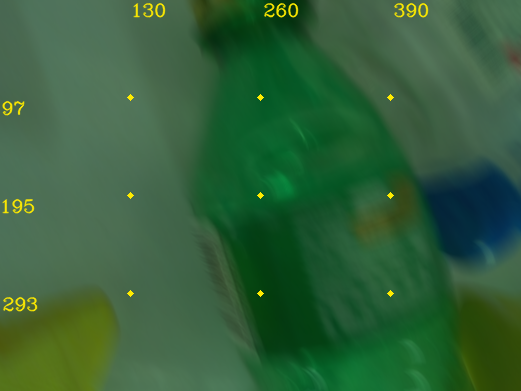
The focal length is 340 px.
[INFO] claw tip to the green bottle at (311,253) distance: 1.5 inches.
